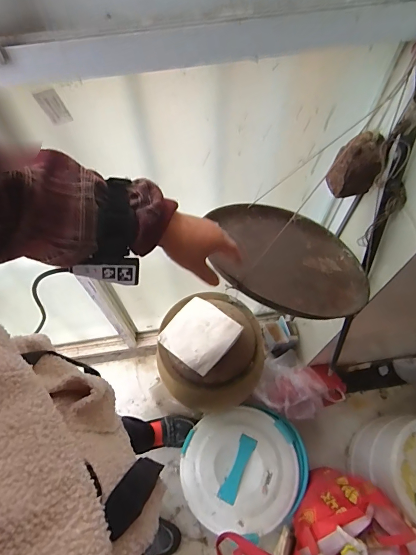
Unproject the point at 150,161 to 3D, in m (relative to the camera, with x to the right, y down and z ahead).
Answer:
(-0.088, -0.177, 0.568)

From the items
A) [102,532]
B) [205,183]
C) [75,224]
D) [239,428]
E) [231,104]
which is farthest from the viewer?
[239,428]

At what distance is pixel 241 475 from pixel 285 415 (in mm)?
207

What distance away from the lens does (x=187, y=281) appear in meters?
1.110

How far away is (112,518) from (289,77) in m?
0.528

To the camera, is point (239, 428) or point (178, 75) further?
point (239, 428)

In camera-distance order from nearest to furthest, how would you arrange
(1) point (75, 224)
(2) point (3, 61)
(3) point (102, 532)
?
(3) point (102, 532) → (1) point (75, 224) → (2) point (3, 61)

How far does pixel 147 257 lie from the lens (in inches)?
41.03

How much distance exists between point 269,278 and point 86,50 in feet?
1.216

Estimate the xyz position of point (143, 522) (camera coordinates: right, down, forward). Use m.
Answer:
(-0.055, 0.211, 0.321)

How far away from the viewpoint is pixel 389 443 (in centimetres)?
95.4

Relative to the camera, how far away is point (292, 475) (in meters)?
1.018

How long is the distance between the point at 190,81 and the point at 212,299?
1.978 ft

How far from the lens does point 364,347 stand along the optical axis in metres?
1.219

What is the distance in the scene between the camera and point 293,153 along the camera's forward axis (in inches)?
24.21

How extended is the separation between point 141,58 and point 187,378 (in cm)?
69.2

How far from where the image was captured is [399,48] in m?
0.486

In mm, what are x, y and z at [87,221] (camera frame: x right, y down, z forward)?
(-106, -50, 328)

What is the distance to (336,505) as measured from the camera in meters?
0.860

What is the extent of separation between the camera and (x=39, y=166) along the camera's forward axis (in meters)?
0.309

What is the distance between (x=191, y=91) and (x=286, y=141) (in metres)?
0.185

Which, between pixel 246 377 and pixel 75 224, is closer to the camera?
pixel 75 224

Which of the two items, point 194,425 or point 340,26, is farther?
point 194,425
